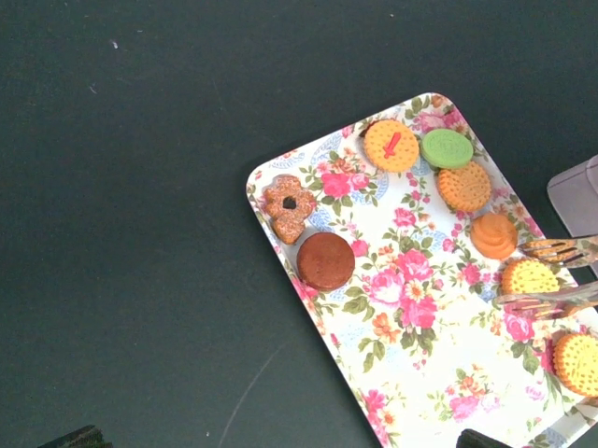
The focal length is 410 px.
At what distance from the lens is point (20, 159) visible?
11.96 inches

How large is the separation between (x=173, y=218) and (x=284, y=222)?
87mm

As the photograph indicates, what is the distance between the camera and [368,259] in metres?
0.33

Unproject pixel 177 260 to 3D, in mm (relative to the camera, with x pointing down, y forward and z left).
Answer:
(28, 304, 93)

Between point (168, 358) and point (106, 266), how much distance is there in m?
0.08

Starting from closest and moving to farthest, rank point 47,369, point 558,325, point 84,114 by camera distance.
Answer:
point 47,369 < point 84,114 < point 558,325

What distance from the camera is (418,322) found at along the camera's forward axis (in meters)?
0.32

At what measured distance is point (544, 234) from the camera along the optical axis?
0.37m

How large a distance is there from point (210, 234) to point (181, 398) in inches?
4.72

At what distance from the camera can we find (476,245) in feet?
1.15

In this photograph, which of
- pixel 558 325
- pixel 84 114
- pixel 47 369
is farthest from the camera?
pixel 558 325

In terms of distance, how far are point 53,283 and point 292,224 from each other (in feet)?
0.59

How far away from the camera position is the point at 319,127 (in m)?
0.36

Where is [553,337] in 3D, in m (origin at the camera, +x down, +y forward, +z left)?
(0.094, 0.343, -0.210)

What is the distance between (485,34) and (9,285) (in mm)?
493

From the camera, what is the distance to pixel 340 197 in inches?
13.48

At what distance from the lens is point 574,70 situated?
442mm

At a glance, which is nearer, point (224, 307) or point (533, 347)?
point (224, 307)

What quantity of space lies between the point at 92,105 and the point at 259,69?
0.482 feet

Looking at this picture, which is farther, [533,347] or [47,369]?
[533,347]

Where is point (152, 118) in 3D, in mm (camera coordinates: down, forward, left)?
(-89, 335, 123)

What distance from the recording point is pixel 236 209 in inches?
12.81
